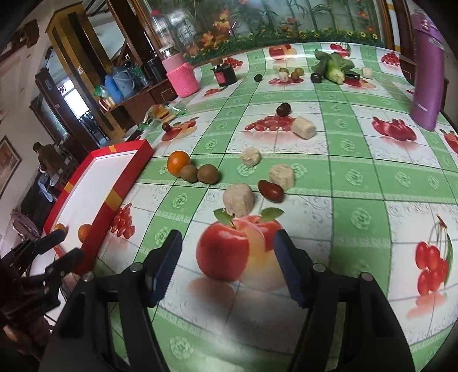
(1) Where along the depth axis is the beige round chunk at x=239, y=197, counting from the camera?
A. 306 millimeters
B. 151 millimeters
C. 619 millimeters
Solution: B
(2) Any idea how wide the orange at x=179, y=159 is?
A. 33 millimeters
B. 20 millimeters
Solution: A
(3) Looking at the picture, what's the actual width of the beige round chunk at x=239, y=197?
A. 287 millimeters
B. 62 millimeters
C. 29 millimeters
D. 133 millimeters
Solution: C
(4) Depth estimate for the orange at x=179, y=159, please.
A. 217 millimeters
B. 394 millimeters
Solution: A
